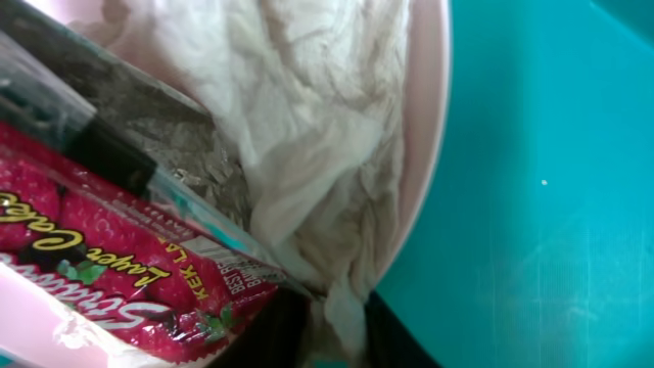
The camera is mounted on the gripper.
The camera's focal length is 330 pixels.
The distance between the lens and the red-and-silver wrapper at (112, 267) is 82 mm.
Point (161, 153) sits 87 mm from the camera.
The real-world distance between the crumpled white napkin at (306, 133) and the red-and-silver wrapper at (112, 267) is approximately 60 mm.
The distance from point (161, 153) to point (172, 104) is 13 mm.
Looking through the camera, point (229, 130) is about 91 mm away.
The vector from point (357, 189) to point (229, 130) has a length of 39 mm.
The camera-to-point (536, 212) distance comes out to 93 mm.
